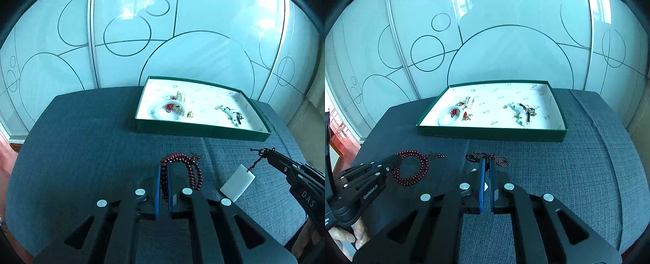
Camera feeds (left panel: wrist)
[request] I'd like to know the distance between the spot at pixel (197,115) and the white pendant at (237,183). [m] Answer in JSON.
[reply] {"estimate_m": 0.185}
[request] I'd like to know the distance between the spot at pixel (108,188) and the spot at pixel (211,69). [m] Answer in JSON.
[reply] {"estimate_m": 0.454}
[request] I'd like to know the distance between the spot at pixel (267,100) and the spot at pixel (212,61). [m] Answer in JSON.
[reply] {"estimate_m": 0.414}
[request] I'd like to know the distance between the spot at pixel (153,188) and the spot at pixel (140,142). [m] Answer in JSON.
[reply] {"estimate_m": 0.146}
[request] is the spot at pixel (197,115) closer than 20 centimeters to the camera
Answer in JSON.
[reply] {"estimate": false}
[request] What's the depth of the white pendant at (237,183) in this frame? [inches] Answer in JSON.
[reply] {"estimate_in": 5.8}
